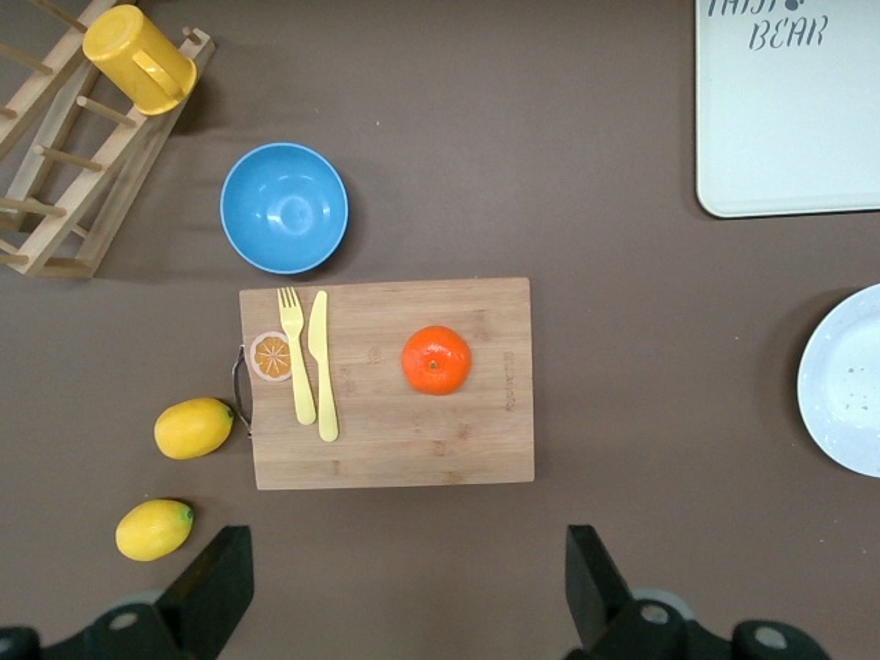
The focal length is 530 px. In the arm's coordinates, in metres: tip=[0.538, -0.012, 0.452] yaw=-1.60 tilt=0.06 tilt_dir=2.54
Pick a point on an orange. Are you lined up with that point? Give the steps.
Orange: pixel (435, 360)
Going straight down, the gripper lands at: (447, 342)
Error right in the image ≈ -0.012 m
Error up in the image ≈ -0.018 m
Image right, in the arm's axes = (cos(yaw), sin(yaw)) = (cos(-1.60), sin(-1.60)) = (-0.029, -1.000)
Image up, in the arm's axes = (-sin(yaw), cos(yaw)) = (1.000, -0.029)
Move = error right × image right + error up × image up = -0.012 × (-0.029, -1.000) + (-0.018) × (1.000, -0.029) = (-0.018, 0.013) m
Goal = tip + move = (0.538, -0.012) + (-0.018, 0.013) = (0.520, 0.001) m
Length of the move = √((-0.018)² + 0.013²) = 0.022 m
Lined up (within 0.02 m)? 0.022 ≥ 0.02, so no
